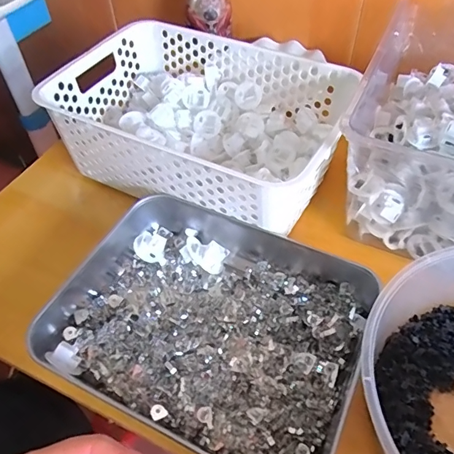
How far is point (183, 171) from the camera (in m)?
0.45
